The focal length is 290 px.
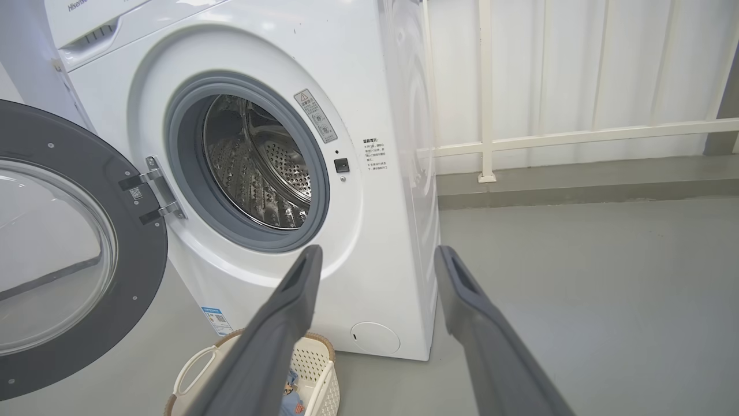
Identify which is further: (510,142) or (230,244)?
(510,142)

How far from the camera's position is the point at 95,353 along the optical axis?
47.4 cm

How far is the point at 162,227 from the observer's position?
0.546 m

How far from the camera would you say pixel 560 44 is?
90.1 cm

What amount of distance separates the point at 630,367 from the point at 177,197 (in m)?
0.910

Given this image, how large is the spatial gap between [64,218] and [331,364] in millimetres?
476

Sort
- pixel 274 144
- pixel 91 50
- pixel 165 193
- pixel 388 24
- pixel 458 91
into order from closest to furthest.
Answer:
1. pixel 388 24
2. pixel 91 50
3. pixel 165 193
4. pixel 274 144
5. pixel 458 91

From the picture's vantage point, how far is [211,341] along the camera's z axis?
749 mm

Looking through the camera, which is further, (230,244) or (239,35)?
(230,244)

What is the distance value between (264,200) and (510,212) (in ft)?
2.878

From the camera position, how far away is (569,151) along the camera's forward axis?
113.7 cm

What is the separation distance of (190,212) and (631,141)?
1.473 m

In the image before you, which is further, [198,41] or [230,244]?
[230,244]

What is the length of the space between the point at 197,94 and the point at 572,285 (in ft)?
2.941

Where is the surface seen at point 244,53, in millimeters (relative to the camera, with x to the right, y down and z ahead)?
(-165, -208, 384)

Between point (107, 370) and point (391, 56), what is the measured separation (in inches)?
40.42

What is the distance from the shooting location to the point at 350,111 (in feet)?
1.204

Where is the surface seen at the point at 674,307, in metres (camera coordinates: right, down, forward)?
(0.664, 0.220, 0.568)

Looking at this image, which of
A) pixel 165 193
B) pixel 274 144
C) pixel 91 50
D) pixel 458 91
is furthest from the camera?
pixel 458 91

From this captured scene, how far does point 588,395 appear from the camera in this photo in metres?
0.464

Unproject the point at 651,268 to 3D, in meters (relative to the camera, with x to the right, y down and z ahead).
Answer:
(0.719, 0.158, 0.676)

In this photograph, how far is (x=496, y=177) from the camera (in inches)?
47.47

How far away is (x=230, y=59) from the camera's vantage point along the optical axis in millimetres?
395
